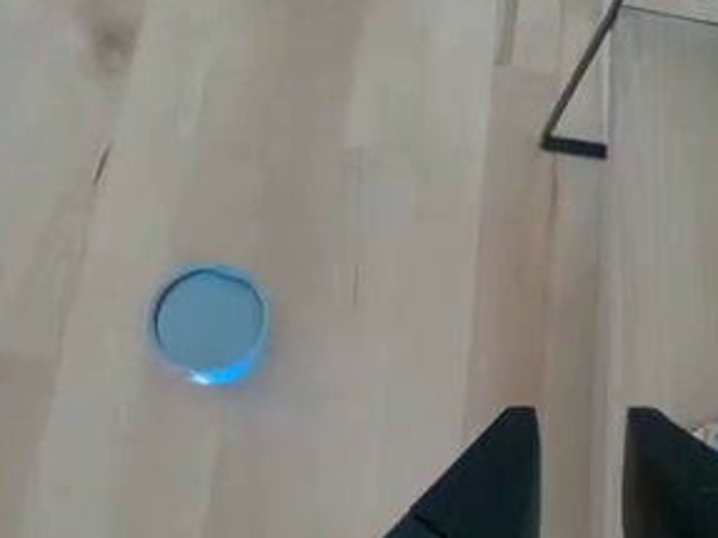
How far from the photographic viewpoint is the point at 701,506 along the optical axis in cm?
6.9

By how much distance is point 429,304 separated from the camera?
51.4 centimetres

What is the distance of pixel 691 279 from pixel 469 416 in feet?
0.577

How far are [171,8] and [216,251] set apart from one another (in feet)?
0.590

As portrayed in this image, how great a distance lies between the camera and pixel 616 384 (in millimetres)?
346

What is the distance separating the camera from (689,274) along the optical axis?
14.39 inches

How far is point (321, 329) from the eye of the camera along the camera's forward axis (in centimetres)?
50.5

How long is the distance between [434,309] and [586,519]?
0.161m

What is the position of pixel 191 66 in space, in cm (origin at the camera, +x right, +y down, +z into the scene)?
(-10.8, -13.3, 56.5)

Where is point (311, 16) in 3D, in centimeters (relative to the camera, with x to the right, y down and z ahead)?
(-3.0, -17.6, 58.4)

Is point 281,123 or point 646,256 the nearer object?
point 646,256

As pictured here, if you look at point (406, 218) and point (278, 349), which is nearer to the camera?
point (278, 349)

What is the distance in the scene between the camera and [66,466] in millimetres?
472

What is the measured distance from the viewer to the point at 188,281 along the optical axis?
19.20 inches

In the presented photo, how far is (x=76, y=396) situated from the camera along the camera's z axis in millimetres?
486

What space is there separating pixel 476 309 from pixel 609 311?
15.9 centimetres

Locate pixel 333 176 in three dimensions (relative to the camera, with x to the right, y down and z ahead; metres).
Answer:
(-0.014, -0.060, 0.542)

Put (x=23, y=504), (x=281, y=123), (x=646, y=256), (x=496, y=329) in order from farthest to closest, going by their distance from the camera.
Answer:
1. (x=281, y=123)
2. (x=496, y=329)
3. (x=23, y=504)
4. (x=646, y=256)

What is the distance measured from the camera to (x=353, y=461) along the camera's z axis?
0.477 meters

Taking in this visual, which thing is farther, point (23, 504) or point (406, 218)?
point (406, 218)

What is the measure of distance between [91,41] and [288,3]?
132mm

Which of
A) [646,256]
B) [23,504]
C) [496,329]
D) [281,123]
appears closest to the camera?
[646,256]

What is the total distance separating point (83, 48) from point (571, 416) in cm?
39.6
